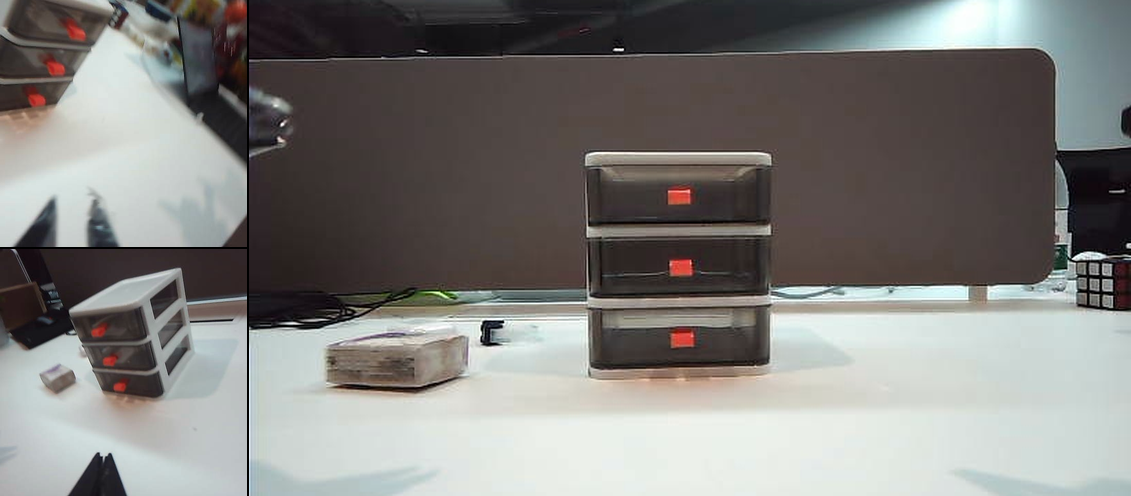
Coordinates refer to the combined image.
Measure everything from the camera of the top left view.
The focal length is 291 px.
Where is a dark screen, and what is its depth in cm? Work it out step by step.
Position in the image: (197, 57)
Opposite edges: (194, 25), (202, 94)
Span in the image = √((202 - 194)² + (94 - 25)²) = 69 px
True span ≈ 19.6 cm
Depth = focal length · true span / span in the image = 291 · 19.6 / 69 = 82.7 cm
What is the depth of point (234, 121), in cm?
84.7
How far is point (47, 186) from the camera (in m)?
0.304
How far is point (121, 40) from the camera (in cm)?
88.8
